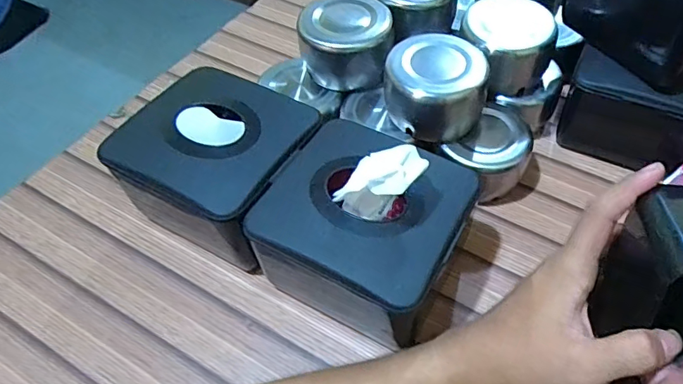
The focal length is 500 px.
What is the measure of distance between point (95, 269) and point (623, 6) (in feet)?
1.686

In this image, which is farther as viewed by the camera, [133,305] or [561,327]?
[133,305]

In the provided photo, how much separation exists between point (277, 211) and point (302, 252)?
0.034 metres

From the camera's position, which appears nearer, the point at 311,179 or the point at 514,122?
the point at 311,179

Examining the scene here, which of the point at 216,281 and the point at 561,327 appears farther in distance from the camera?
the point at 216,281

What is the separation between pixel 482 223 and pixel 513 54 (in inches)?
5.72

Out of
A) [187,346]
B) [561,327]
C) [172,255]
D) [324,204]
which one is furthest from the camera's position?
[172,255]

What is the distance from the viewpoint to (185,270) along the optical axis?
0.408 metres

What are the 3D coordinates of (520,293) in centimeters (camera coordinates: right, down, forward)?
(11.3, 6.4, 30.4)

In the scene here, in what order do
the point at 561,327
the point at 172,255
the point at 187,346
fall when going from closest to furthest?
the point at 561,327
the point at 187,346
the point at 172,255

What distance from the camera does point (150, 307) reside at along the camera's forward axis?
1.285ft

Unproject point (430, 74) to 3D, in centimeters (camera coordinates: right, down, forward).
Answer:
(7.3, -9.5, 39.2)

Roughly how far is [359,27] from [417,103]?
9.1 cm

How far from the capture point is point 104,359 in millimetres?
374

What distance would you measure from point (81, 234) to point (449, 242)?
0.307 meters

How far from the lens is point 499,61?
1.335ft

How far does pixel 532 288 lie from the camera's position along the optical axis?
0.976 feet

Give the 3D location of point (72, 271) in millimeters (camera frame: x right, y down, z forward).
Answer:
(-205, 60, 416)

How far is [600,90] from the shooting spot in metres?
0.380

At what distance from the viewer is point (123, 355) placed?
37.2 cm

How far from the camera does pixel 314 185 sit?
332 millimetres

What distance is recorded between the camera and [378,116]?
0.424 m

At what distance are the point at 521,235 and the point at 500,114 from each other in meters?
0.104
